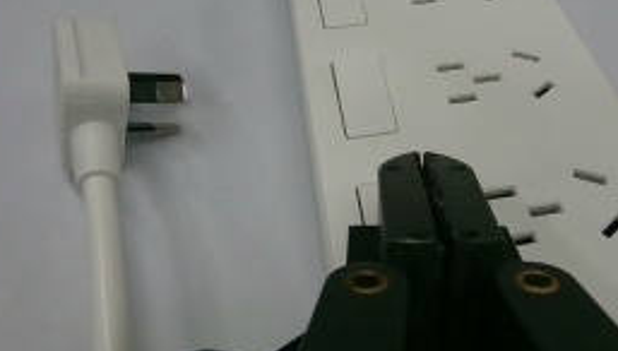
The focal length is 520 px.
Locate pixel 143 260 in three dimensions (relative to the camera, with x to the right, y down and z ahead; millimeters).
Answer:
(-44, 23, 149)

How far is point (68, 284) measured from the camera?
0.15 metres

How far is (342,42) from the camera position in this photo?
0.16 meters

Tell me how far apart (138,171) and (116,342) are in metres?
0.06

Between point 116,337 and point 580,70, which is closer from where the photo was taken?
point 116,337

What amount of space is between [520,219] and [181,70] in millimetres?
130

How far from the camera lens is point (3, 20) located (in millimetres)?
219

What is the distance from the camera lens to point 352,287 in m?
0.07

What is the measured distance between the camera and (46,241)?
0.510ft

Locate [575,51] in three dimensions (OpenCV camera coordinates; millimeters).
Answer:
(78, -36, 144)

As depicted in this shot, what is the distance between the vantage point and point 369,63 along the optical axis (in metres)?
0.15

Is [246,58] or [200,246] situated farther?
[246,58]

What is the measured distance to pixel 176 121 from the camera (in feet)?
0.58

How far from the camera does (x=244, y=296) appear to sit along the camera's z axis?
0.455 ft

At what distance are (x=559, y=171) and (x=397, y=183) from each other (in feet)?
0.17

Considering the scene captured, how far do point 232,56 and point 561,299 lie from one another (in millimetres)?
156

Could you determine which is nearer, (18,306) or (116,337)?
(116,337)

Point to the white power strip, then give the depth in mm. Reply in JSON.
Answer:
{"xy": [470, 116], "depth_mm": 134}
